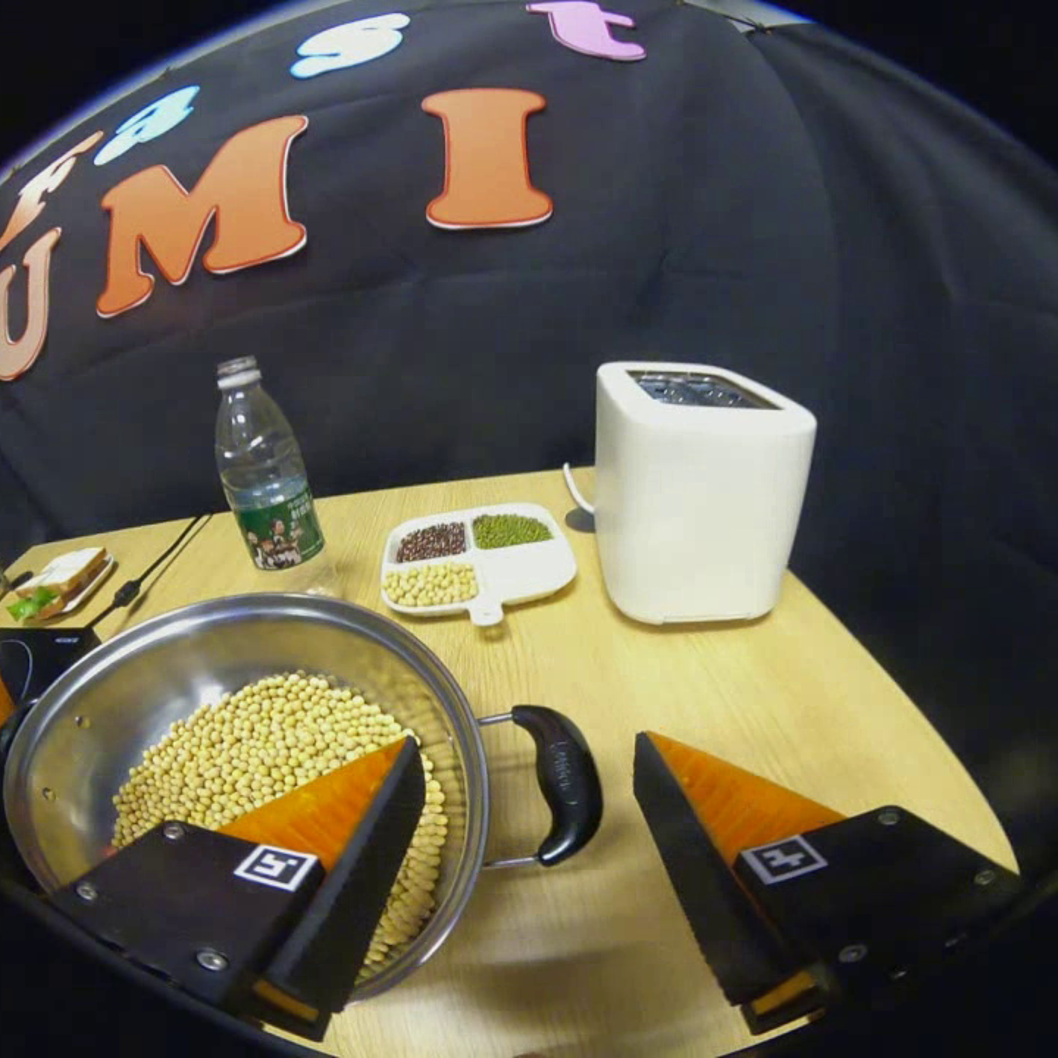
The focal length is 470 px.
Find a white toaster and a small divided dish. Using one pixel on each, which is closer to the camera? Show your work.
White toaster: at (704, 492), depth ≈ 24.2 cm
Small divided dish: at (475, 556), depth ≈ 37.7 cm
Compare the depths: 24.2 < 37.7
Closer to the camera: white toaster
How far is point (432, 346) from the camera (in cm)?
55.4
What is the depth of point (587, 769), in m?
0.140
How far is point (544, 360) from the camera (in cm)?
58.5
